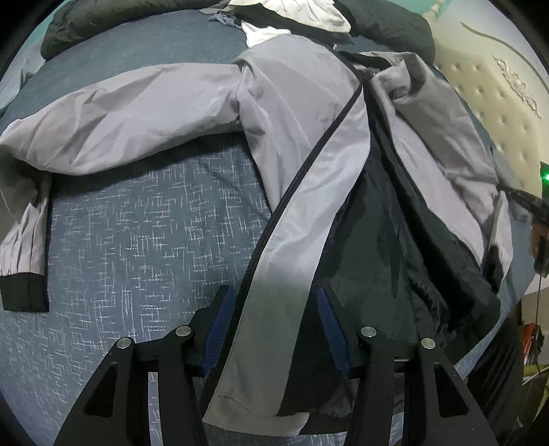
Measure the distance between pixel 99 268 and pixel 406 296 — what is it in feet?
0.908

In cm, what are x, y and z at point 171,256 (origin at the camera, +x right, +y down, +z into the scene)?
(-8.6, 2.2, 16.1)

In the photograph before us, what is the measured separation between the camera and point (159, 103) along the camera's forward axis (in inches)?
5.99

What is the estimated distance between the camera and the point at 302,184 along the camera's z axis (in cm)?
18.5

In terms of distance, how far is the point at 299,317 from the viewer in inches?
5.92

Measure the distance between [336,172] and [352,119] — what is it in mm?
101

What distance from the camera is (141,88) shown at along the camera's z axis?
143 millimetres

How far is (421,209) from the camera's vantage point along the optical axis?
21.9 cm

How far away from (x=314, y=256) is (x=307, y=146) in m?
0.111

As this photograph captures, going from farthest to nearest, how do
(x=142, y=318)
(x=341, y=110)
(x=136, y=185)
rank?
(x=341, y=110), (x=136, y=185), (x=142, y=318)

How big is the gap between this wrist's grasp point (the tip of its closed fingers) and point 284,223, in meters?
0.061

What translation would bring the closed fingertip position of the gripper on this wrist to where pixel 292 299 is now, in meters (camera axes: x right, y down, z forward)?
(0.015, 0.019, 0.024)

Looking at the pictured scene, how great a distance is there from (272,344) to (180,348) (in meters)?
0.094

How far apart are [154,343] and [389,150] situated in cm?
32.7

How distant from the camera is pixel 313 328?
0.147 meters

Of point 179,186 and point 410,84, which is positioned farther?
point 410,84

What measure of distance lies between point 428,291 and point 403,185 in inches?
5.44

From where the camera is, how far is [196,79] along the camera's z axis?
0.166 metres

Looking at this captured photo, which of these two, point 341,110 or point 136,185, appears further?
point 341,110

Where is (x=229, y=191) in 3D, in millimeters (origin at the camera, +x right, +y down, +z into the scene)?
(-42, -37, 194)

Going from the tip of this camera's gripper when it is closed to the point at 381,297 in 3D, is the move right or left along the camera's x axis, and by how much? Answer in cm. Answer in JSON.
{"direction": "right", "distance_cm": 9.1}

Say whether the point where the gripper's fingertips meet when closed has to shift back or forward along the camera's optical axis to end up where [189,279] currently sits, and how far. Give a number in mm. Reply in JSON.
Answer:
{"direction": "forward", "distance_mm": 28}

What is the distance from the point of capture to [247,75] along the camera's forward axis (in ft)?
0.563

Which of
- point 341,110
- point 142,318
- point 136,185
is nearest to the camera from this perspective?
point 142,318

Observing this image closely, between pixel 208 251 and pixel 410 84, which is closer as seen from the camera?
pixel 208 251

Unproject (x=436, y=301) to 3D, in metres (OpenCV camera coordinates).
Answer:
(0.199, 0.087, 0.186)

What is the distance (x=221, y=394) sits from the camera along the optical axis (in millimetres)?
120
